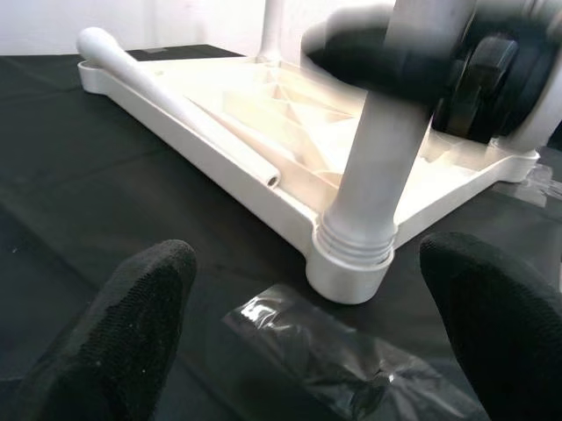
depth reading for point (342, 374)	0.211 metres.
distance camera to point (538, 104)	0.145 metres.
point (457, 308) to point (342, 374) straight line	0.147 metres.
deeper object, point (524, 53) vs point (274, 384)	Point (274, 384).
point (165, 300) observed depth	0.079 metres.
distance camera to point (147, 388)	0.070 metres.
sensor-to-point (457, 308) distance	0.084 metres.
